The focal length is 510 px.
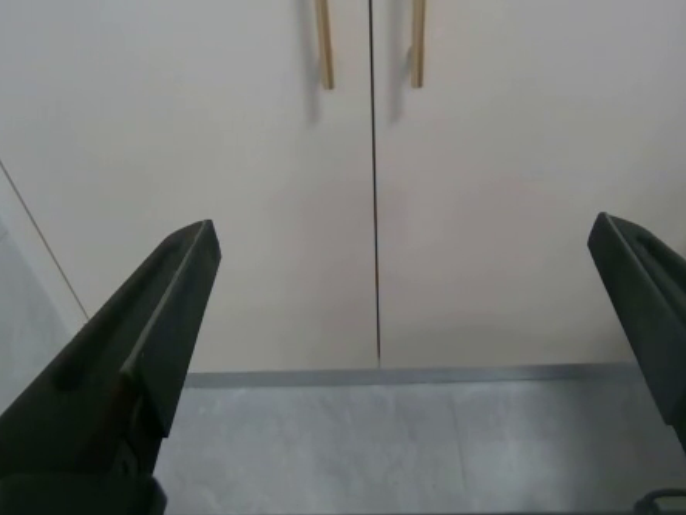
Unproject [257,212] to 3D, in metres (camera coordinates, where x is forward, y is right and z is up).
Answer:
(0.568, -0.095, 0.050)

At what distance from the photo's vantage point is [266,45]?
44.2cm

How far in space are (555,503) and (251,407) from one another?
499 mm

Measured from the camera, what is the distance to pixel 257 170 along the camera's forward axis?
53.0 centimetres

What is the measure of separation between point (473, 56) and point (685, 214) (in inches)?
12.96

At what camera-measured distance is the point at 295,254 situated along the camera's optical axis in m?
0.609

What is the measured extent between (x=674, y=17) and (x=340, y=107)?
11.93 inches

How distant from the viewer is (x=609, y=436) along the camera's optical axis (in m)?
0.773

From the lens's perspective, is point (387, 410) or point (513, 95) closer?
point (513, 95)

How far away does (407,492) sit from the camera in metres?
0.736

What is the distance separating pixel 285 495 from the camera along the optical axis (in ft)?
2.435

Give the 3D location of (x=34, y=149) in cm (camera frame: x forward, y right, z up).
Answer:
(51.5, -30.7, 10.8)

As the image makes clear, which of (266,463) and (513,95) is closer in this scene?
(513,95)

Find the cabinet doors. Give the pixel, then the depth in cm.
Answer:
[186,156], 51.9 cm

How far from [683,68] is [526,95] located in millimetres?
146

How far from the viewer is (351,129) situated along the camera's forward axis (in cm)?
49.6

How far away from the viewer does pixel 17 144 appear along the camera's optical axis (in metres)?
0.511
